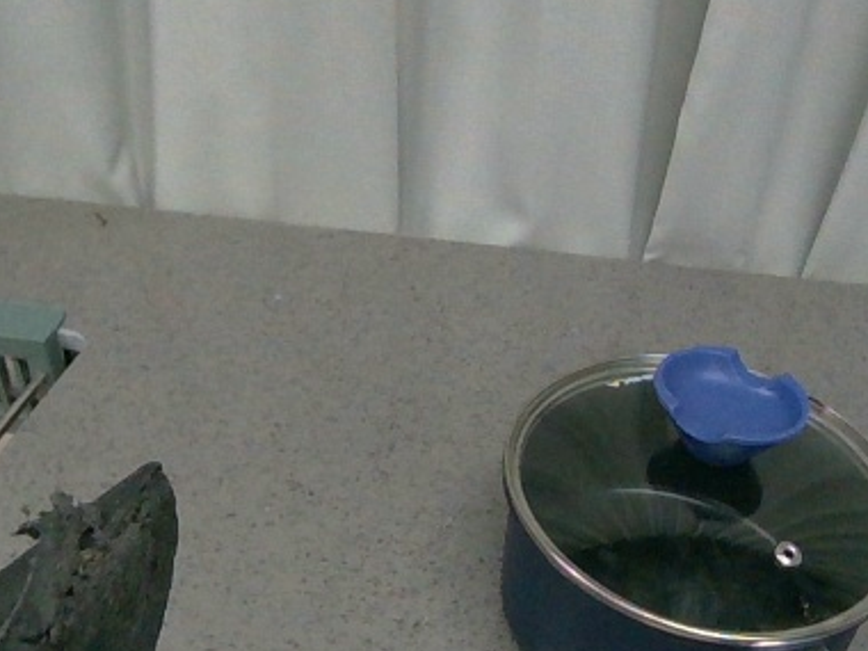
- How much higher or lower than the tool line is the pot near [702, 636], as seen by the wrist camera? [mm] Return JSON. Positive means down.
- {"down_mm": 188}
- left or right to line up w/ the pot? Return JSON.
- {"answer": "right"}
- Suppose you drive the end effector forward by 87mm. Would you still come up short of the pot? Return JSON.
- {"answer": true}
